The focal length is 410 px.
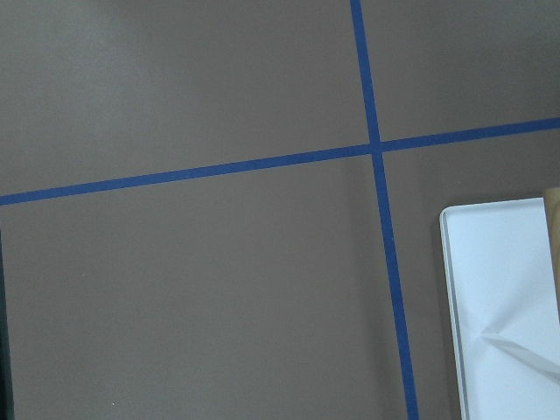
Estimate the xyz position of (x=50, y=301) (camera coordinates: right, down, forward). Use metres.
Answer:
(-0.238, 0.092, 0.420)

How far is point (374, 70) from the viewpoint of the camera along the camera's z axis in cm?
39.8

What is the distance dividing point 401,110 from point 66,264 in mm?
372

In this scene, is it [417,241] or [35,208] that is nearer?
[417,241]

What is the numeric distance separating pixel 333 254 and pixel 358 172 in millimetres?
82

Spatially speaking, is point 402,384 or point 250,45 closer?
point 402,384

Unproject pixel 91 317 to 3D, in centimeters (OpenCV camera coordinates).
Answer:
(-19.2, 10.7, 41.4)

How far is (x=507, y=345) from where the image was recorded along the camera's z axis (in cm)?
36.7

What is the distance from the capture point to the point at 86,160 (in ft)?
1.39

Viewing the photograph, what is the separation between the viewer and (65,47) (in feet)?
1.43

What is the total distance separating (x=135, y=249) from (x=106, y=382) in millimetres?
136

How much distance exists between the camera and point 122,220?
1.367ft

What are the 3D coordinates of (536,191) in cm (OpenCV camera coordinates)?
(23.6, -2.0, 37.4)

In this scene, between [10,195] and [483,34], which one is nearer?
[483,34]

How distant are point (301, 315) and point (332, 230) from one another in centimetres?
8.7

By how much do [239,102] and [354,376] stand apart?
0.947 feet

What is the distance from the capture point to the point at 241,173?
0.41 m

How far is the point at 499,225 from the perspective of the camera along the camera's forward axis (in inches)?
14.73

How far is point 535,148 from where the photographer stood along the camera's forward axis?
1.236ft

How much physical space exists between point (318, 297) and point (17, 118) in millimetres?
371

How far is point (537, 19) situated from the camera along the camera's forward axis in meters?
0.38
